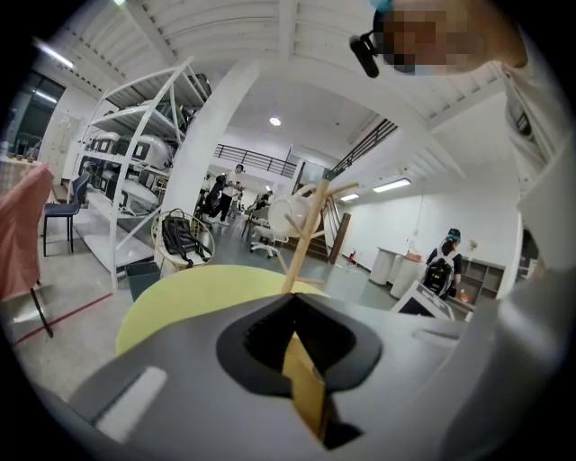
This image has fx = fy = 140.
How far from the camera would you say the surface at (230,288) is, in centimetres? 34.2 cm.
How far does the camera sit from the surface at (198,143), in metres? 0.997 m.
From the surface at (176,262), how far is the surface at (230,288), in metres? 0.715 m.
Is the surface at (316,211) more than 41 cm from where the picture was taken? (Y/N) N.
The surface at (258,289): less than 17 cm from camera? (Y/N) N.
